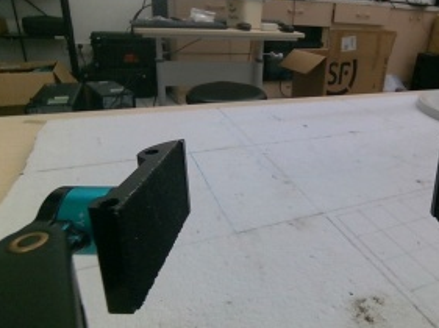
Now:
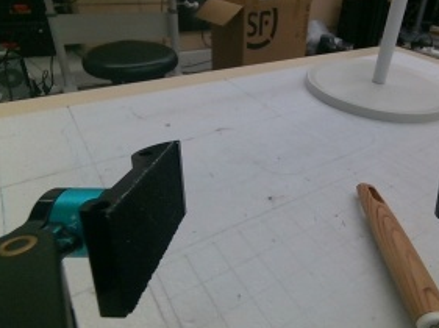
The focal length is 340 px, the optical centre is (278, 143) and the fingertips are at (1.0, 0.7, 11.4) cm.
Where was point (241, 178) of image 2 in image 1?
[386, 166]
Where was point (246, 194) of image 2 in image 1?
[395, 176]
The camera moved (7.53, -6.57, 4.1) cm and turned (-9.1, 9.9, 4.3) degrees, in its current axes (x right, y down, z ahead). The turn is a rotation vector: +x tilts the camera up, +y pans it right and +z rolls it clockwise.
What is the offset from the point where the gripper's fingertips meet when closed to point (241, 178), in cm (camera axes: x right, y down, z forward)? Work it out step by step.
In image 1: (386, 166)
Lens distortion: small
Corrected for the turn = (386, 166) rotated by (9.1, -9.9, -4.3) degrees = (324, 106)
Parallax in x = 324 − 241 = 83 px
Pixels from centre = 324 − 278 = 46 px
Depth = (focal length × move right − pixels from centre × move ahead) ÷ parallax = (340 × 7.53 − 46 × 4.1) ÷ 83 = (2560.2 − 188.6) ÷ 83 = 2371.6 ÷ 83 = 28.6 cm
Right of the camera = (x − centre x) × depth ÷ focal length = (241 − 278) × 28.6 ÷ 340 = -3.1 cm
Down from the camera = (y − centre y) × depth ÷ focal length = (178 − 143) × 28.6 ÷ 340 = 2.9 cm
Offset = (right, down, depth) − fingertips = (-3.1, 2.9, 28.6) − (1.0, 0.7, 11.4) = (-4.1, 2.2, 17.2) cm
If I closed now, would that point be between the fingertips? no
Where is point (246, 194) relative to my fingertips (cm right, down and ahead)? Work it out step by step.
In image 1: (395, 176)
Lens distortion: small
Corrected for the turn = (395, 176) rotated by (9.1, -9.9, -4.3) degrees = (332, 115)
Parallax in x = 332 − 246 = 86 px
Pixels from centre = 332 − 278 = 54 px
Depth = (focal length × move right − pixels from centre × move ahead) ÷ parallax = (340 × 7.53 − 54 × 4.1) ÷ 86 = (2560.2 − 221.4) ÷ 86 = 2338.8 ÷ 86 = 27.2 cm
Right of the camera = (x − centre x) × depth ÷ focal length = (246 − 278) × 27.2 ÷ 340 = -2.6 cm
Down from the camera = (y − centre y) × depth ÷ focal length = (194 − 143) × 27.2 ÷ 340 = 4.1 cm
Offset = (right, down, depth) − fingertips = (-2.6, 4.1, 27.2) − (1.0, 0.7, 11.4) = (-3.6, 3.4, 15.8) cm
If I closed now, would that point be between the fingertips? no
